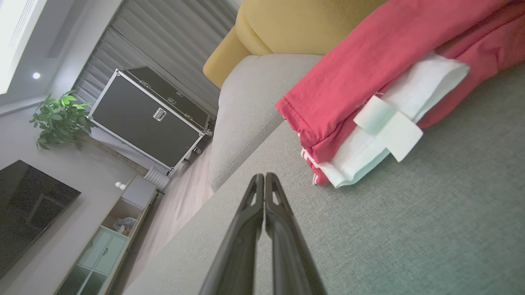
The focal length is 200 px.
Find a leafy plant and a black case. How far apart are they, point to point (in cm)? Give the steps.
Leafy plant: at (61, 118), depth ≈ 246.6 cm
Black case: at (152, 118), depth ≈ 244.2 cm
Difference in the image plane ≈ 121.2 cm
Depth difference = 246.6 − 244.2 = 2.4 cm
Distance = √(difference in the image plane² + depth difference²) = √(121.2² + 2.4²) = 121.2 cm
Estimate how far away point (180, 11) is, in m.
2.88
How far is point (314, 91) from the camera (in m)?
0.23
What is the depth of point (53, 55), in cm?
271.4
